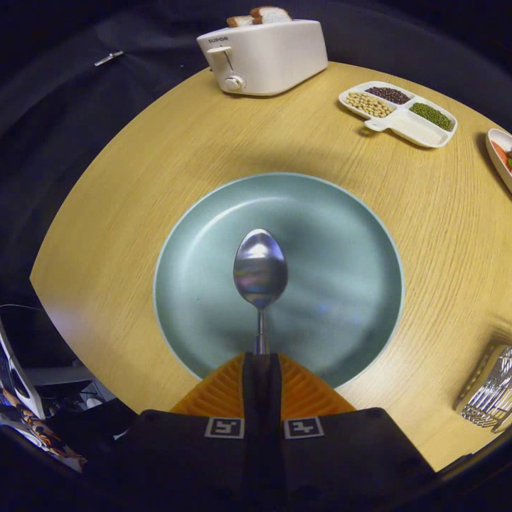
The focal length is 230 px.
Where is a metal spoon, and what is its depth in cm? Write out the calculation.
Pixel: (260, 265)
Endpoints: (242, 296), (286, 284)
Size in the image = √((286 − 242)² + (296 − 284)²) = 46 px
Physical size ≈ 3.2 cm
Distance from the camera = focal length × physical size ÷ size in the image = 230 × 3.2 ÷ 46 = 16.0 cm
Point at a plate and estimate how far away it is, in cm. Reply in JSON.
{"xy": [336, 310], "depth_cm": 17.5}
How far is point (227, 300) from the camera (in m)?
0.19
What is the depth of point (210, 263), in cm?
20.3
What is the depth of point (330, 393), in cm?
9.1
